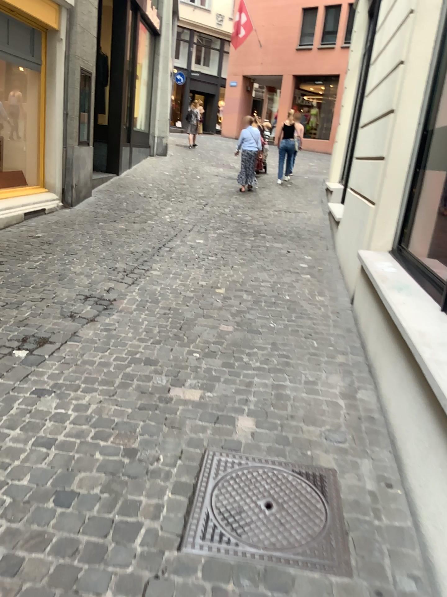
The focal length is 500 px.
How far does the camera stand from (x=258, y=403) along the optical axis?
2.70 metres

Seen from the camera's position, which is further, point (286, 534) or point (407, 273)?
point (407, 273)

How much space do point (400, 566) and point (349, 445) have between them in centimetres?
70

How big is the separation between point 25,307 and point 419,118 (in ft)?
11.2

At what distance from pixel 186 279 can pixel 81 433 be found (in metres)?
2.57

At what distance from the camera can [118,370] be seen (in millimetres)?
2928

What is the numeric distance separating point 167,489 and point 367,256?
2577 millimetres

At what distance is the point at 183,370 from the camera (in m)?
2.99

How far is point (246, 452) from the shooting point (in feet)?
7.46

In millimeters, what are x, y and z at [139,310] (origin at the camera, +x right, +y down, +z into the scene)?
(-653, 143, 3898)

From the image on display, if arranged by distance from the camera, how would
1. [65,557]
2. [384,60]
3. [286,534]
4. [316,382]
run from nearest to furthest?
[65,557] < [286,534] < [316,382] < [384,60]

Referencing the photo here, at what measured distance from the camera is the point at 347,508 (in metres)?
1.99

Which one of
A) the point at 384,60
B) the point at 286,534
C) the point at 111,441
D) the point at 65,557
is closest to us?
the point at 65,557

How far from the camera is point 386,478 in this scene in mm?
2182

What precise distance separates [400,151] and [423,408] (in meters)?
2.60

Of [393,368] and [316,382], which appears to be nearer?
[393,368]

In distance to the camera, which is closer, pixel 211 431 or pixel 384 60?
pixel 211 431

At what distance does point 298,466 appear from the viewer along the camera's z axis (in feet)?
7.28

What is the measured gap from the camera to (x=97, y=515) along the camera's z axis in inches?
71.8

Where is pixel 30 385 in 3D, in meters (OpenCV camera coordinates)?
(-1.05, 0.51, 2.70)

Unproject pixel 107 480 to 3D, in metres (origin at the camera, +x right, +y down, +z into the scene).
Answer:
(-0.47, 0.76, 2.01)

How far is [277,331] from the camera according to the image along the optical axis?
3730 mm

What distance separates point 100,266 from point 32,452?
9.81 ft
